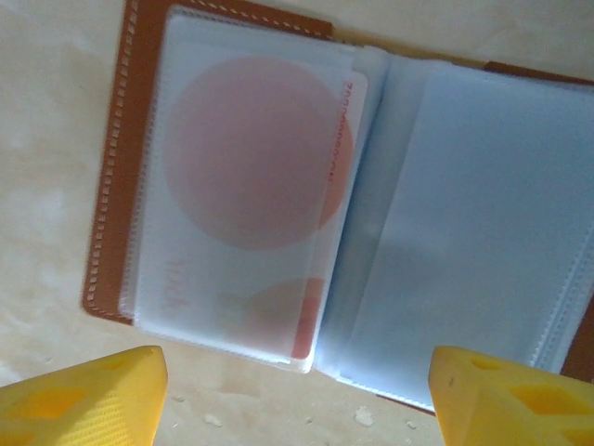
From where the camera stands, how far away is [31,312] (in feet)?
0.438

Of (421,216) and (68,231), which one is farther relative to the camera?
(68,231)

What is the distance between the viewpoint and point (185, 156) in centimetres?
10.4

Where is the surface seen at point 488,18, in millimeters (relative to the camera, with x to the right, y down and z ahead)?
(53, -58, 101)

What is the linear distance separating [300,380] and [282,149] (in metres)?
0.079

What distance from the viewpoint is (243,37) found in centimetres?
9.7

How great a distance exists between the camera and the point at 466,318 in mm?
105

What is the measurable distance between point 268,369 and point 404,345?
4.8cm

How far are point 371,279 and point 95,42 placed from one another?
112 millimetres

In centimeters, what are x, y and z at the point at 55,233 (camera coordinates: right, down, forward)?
(-8.5, 0.2, 12.7)

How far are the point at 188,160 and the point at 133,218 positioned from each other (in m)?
0.027

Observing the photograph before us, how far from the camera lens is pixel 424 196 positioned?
0.100 meters

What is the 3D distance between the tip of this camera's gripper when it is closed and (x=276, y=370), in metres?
0.037

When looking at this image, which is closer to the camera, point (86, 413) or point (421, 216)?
point (86, 413)

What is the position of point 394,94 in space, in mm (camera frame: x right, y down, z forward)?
(26, -35, 97)

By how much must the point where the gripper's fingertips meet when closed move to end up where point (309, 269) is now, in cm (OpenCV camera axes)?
(0.3, -2.3, 1.4)

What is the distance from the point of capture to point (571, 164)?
9.5 centimetres

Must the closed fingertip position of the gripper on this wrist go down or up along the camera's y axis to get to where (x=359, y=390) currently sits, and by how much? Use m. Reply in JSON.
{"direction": "down", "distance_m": 0.021}

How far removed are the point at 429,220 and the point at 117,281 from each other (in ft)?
0.320

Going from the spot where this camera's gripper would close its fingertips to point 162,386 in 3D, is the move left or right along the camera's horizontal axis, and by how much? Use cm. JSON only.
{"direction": "left", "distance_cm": 3.5}

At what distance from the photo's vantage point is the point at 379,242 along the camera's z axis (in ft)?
0.341

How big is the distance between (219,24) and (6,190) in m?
0.095

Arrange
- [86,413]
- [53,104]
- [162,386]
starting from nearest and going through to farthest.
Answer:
[86,413] < [162,386] < [53,104]

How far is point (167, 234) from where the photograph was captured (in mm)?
110

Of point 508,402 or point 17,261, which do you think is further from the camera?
point 17,261

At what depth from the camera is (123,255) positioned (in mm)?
115

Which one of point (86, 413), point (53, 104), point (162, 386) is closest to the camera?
point (86, 413)
